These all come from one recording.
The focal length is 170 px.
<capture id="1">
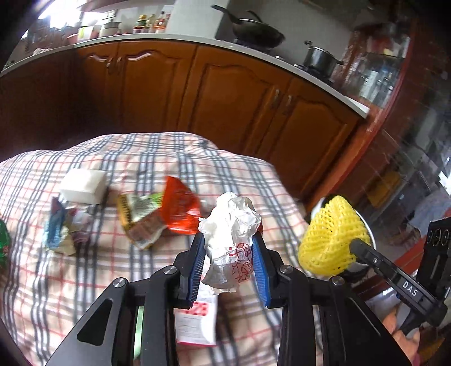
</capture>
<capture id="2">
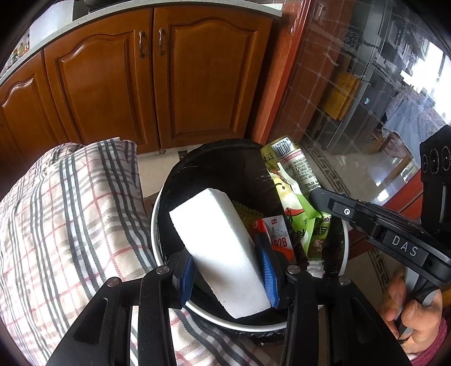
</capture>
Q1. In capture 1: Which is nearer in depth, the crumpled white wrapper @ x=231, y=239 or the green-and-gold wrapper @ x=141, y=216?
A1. The crumpled white wrapper

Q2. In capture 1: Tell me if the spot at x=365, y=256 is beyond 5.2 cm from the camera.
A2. Yes

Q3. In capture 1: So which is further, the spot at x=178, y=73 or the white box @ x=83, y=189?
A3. The spot at x=178, y=73

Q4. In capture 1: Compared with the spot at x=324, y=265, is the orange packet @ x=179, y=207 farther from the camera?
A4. Yes

